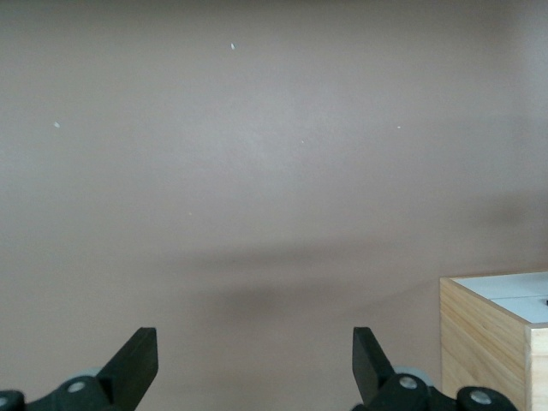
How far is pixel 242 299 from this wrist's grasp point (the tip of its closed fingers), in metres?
0.421

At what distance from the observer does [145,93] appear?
21.13 inches

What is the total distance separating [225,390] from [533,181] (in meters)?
0.644

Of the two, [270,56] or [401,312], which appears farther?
[401,312]

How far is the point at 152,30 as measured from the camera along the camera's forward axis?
1.730 feet

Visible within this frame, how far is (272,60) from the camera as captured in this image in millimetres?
534

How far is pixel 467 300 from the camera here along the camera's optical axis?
19.54 inches

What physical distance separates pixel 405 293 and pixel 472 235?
0.498 ft

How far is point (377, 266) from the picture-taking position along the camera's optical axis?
1.868ft

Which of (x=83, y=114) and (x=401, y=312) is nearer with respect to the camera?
(x=83, y=114)

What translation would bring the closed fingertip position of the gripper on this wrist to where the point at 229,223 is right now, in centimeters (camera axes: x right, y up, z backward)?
(-6.8, 3.9, -39.5)

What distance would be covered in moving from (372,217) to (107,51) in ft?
1.677

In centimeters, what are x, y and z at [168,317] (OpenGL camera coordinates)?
(-18.8, -18.7, -57.4)

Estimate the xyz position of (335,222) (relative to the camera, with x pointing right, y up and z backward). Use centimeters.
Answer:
(9.9, -2.2, -56.1)

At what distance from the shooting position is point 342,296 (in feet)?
1.882

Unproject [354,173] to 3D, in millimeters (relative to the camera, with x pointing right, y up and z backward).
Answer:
(130, 60, -554)

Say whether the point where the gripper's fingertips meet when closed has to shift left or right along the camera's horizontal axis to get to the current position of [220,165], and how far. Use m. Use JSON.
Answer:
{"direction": "left", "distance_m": 0.083}

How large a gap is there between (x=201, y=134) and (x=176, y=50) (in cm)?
13.7

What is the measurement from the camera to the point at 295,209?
0.558m

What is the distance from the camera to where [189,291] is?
57.0cm

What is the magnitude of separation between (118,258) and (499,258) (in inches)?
25.86

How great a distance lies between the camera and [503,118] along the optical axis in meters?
0.547

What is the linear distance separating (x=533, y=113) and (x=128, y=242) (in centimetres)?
71.2

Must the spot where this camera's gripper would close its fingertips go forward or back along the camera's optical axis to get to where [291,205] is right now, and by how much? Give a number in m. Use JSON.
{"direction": "forward", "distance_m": 0.393}
